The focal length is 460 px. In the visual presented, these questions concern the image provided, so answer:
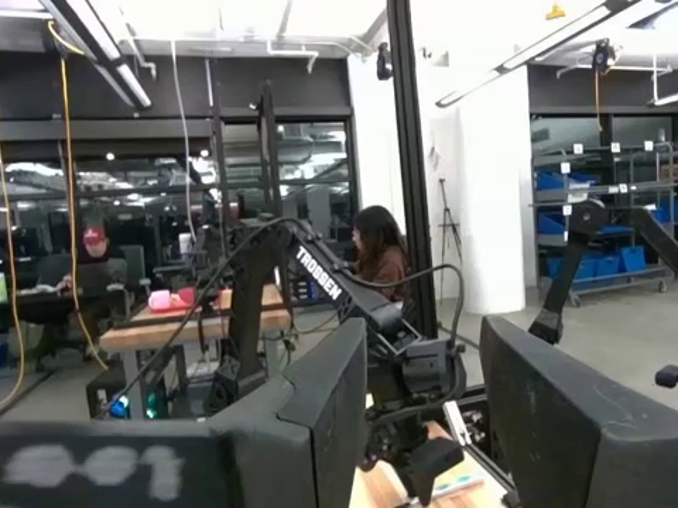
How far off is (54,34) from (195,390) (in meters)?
2.879

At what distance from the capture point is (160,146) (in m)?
3.928

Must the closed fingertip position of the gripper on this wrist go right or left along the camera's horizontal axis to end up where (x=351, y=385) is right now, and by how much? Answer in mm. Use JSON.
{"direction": "left", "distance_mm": 19}

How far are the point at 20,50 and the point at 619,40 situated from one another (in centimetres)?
525.3

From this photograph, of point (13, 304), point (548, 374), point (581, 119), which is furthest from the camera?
point (581, 119)

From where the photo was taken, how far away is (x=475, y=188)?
4.163 meters

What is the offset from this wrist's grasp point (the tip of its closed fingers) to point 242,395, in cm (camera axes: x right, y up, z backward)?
(-17.6, -21.1, -65.2)

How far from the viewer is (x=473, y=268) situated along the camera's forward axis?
4.197 m

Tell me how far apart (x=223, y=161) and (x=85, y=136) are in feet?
3.672

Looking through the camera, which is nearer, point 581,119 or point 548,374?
point 548,374

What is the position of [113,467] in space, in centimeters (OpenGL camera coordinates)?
(-1.8, -1.7, -3.8)

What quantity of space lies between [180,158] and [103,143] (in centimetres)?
57.7

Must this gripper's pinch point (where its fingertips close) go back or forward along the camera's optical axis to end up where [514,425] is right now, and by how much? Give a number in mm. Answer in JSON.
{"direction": "back", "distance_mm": 26}

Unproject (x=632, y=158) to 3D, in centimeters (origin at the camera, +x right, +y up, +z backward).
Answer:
(297.6, 96.9, -434.8)

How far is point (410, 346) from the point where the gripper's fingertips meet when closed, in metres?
0.496

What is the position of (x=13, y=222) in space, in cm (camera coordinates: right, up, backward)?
(-247.2, 24.0, -374.0)

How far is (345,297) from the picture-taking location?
0.627 metres

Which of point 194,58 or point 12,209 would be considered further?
point 194,58

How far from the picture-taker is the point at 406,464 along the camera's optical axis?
567mm

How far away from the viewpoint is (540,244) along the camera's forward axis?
4.504 metres

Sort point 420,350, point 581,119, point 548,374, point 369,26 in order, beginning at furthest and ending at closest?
point 581,119 > point 369,26 > point 420,350 > point 548,374

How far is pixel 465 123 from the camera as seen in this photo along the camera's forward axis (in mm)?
4155

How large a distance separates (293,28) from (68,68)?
1.829m

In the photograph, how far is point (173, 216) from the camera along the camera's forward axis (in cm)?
391.8

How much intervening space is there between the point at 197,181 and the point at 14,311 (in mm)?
1605

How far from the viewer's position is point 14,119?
3.761 meters

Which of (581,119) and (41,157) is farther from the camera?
(581,119)
